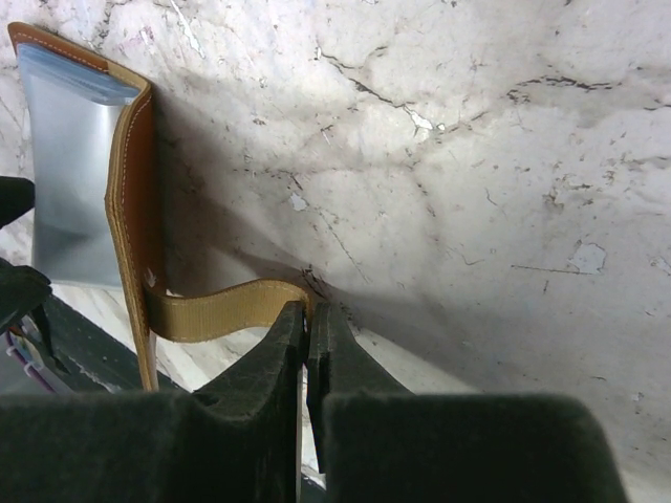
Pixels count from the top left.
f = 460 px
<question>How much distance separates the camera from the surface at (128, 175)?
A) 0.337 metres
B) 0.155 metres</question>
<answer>B</answer>
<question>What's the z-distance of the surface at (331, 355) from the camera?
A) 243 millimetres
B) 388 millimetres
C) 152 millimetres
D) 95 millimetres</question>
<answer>D</answer>
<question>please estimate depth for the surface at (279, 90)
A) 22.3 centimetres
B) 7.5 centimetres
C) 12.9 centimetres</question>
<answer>C</answer>
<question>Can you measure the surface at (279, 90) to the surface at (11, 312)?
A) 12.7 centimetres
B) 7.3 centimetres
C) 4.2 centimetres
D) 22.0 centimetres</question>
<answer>A</answer>
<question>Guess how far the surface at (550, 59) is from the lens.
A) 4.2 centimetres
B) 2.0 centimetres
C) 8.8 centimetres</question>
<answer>C</answer>
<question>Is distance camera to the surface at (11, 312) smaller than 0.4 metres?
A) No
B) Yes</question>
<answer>B</answer>
